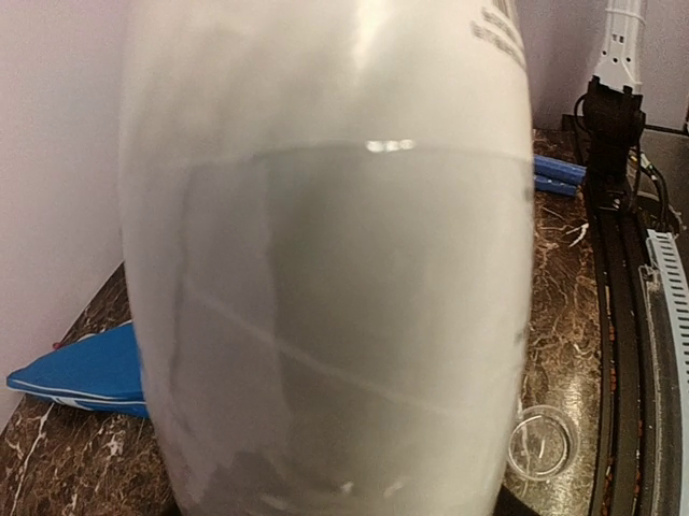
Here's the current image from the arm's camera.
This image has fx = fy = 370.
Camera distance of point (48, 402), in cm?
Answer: Looks like 39.0 cm.
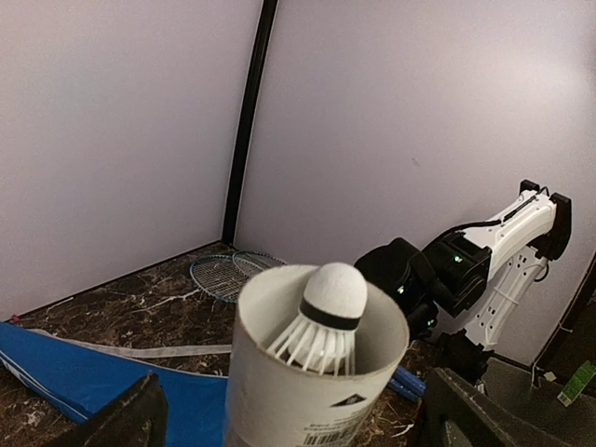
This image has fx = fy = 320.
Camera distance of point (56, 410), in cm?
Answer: Looks like 34.2 cm.
